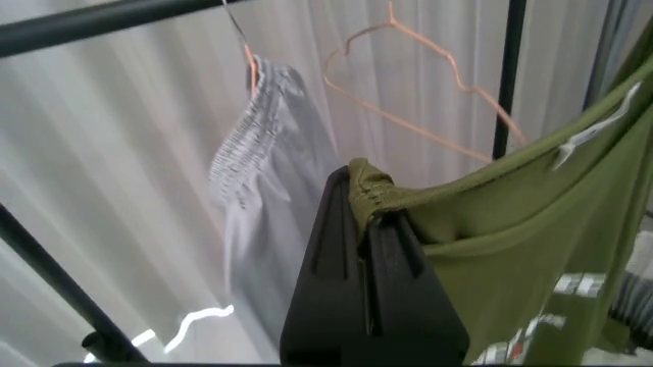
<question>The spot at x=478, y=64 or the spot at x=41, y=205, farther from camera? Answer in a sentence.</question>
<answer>The spot at x=478, y=64 lies farther out.</answer>
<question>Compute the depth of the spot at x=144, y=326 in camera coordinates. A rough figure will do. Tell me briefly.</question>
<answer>About 126cm from the camera.</answer>
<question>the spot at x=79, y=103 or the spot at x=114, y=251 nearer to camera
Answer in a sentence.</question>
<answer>The spot at x=79, y=103 is closer.</answer>
